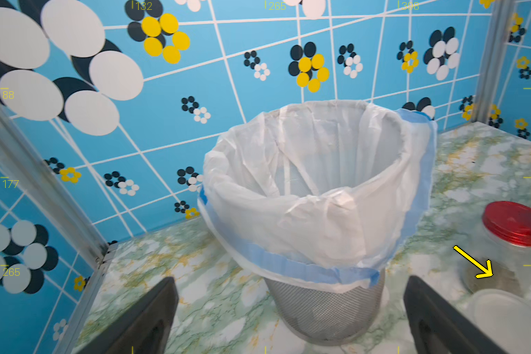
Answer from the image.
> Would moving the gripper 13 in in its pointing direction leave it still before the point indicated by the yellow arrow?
Nope.
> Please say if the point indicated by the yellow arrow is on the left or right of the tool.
Right, as far as I can tell.
